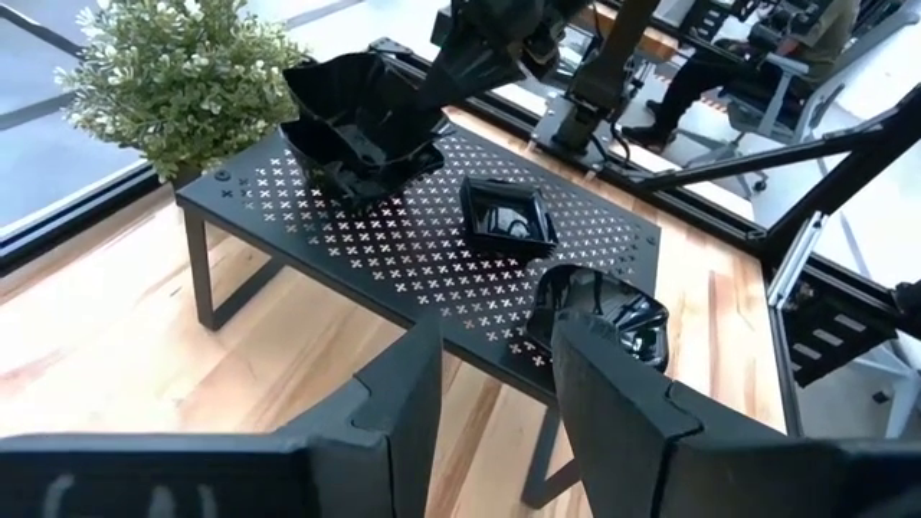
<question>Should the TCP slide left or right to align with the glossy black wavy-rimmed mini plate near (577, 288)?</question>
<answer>right</answer>
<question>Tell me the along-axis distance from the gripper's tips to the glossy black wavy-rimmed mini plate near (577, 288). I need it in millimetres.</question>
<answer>185 mm</answer>
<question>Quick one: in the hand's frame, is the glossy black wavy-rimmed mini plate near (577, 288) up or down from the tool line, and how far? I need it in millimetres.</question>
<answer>down by 64 mm</answer>
